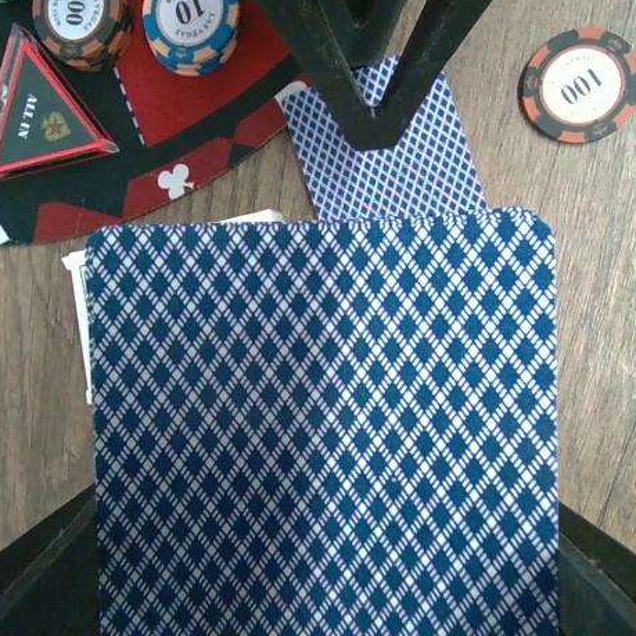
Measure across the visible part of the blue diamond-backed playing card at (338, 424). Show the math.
Actual span: about 6.1 cm
Edges: (95, 428), (555, 421)
Span in pixels = sqrt((555 - 95)^2 + (428 - 421)^2) = 460 px
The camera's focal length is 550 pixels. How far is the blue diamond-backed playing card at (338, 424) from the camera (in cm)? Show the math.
Distance = focal length * actual span / span in pixels = 550 * 6.1 / 460 = 7.3 cm
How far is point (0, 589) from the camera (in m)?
0.059
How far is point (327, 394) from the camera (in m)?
0.071
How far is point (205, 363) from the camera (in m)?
0.073
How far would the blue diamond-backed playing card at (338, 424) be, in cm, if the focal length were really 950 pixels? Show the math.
Distance = focal length * actual span / span in pixels = 950 * 6.1 / 460 = 12.6 cm
